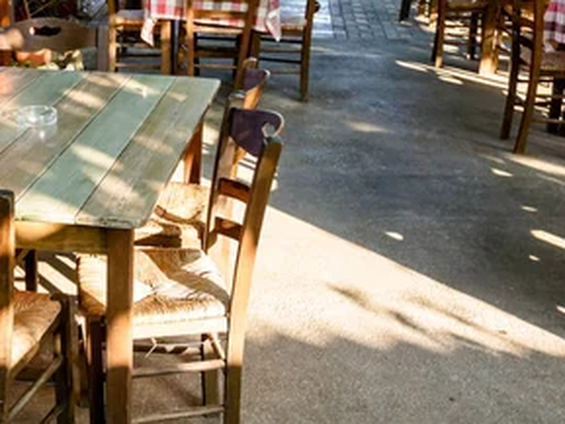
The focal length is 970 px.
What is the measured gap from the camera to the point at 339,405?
3142 mm

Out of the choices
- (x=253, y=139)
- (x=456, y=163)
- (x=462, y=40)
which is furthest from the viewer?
(x=462, y=40)

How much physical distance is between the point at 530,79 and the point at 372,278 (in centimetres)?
222

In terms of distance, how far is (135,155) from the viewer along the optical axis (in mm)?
2752

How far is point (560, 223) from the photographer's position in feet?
15.7

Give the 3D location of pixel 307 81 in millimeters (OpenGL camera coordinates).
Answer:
(174, 917, -6858)

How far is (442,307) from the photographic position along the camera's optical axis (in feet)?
12.7

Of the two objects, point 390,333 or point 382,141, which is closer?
point 390,333

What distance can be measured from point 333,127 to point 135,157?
137 inches

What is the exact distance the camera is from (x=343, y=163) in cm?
549

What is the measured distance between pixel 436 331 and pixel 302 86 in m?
3.30

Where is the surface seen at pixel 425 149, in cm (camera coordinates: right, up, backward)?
(82, 37, -580)

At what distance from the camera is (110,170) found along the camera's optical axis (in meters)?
2.60

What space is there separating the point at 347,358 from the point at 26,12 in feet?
16.5

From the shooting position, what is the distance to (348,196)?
16.4ft

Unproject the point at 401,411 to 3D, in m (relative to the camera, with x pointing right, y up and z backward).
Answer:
(0.37, -0.63, -3.13)

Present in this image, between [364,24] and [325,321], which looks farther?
[364,24]

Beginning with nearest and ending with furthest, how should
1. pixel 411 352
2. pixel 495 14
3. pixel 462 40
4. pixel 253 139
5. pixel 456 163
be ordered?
pixel 253 139, pixel 411 352, pixel 456 163, pixel 495 14, pixel 462 40

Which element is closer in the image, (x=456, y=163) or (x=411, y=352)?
(x=411, y=352)

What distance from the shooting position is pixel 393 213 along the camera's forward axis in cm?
478

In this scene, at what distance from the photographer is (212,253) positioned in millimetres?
3802

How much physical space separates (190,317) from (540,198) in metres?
2.93

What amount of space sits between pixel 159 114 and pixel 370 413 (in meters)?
1.17
